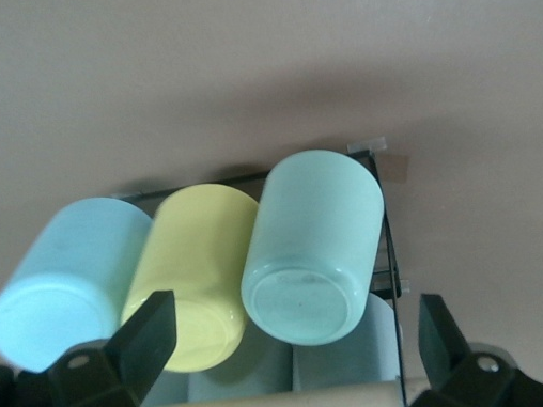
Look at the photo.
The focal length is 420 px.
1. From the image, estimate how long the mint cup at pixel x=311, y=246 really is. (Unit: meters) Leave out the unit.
0.101
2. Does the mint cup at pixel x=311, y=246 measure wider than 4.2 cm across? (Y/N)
Y.
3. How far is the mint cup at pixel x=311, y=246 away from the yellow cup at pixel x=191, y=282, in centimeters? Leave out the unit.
5.9
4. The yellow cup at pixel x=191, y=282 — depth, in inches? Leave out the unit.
7.6
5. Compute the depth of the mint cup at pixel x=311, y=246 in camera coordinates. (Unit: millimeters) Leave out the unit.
187
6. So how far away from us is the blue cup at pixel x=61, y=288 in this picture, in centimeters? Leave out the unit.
20.3
